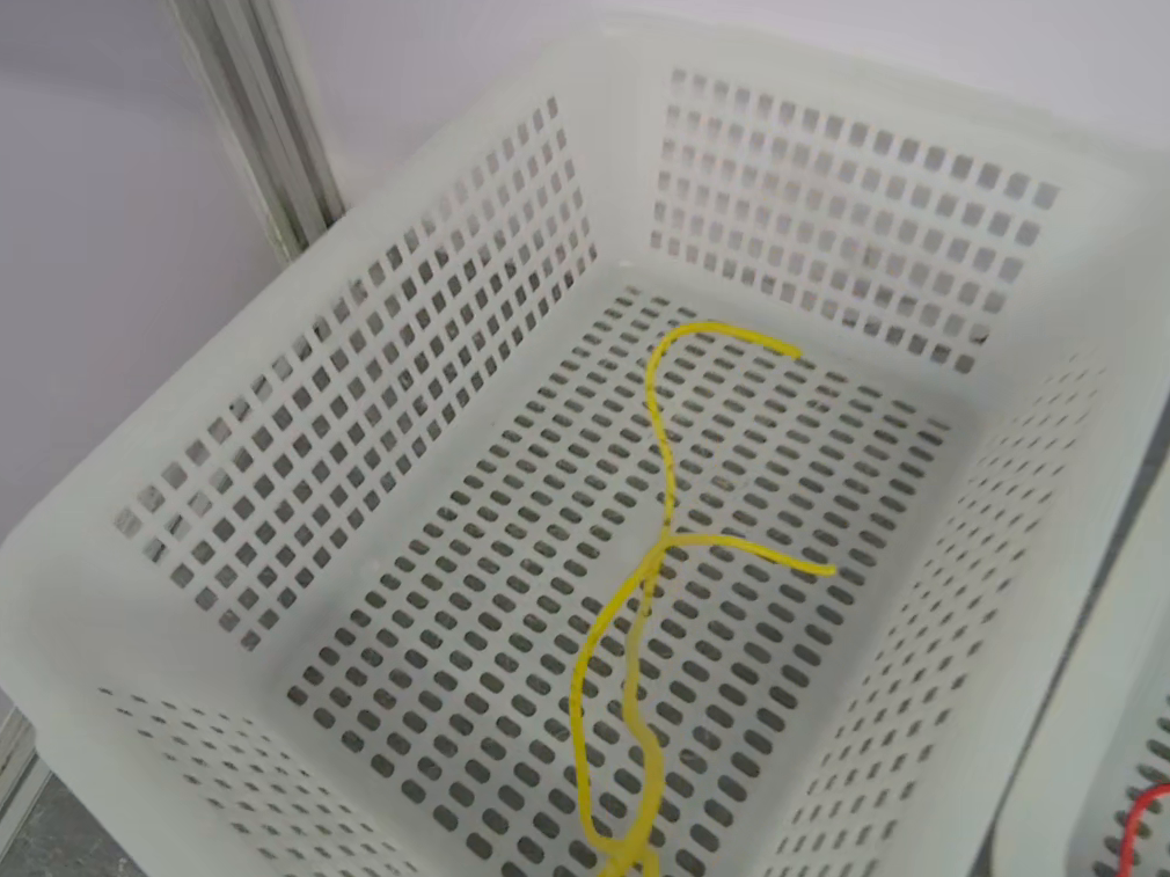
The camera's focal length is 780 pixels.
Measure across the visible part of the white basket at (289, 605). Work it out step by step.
True span ≈ 26.9 cm
Opposite edges: (160, 392), (1017, 753)
Span in the image = √((1017 − 160)² + (753 − 392)²) = 930 px
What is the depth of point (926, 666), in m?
0.230
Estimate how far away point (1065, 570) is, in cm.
19.5
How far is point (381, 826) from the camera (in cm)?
27.5
